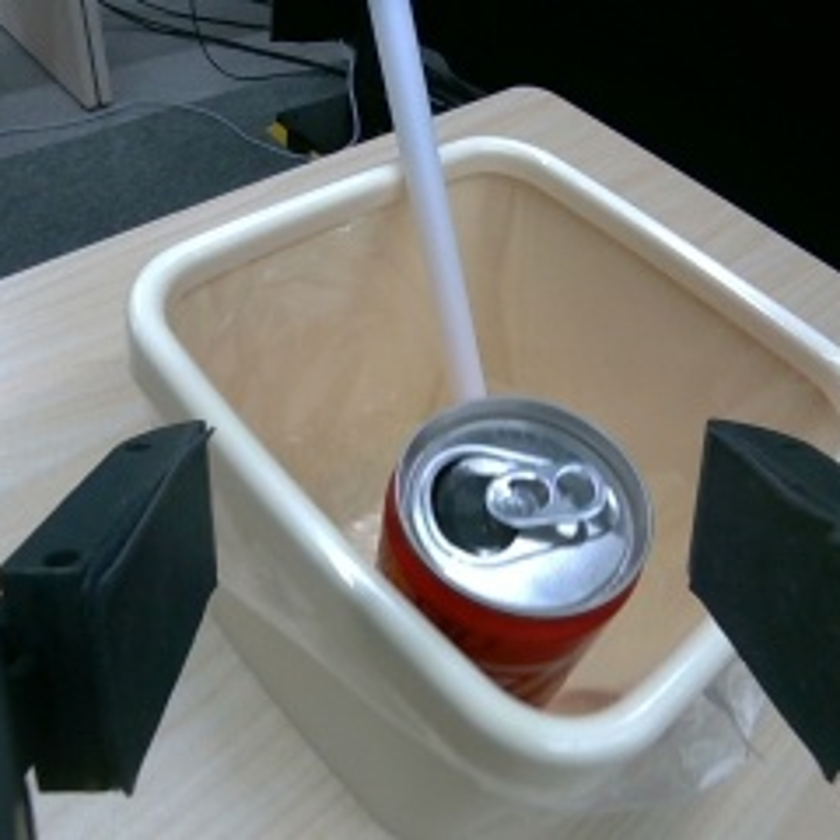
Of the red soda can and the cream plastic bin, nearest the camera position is the red soda can.
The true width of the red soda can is 5 cm.
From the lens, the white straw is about 23 cm away.
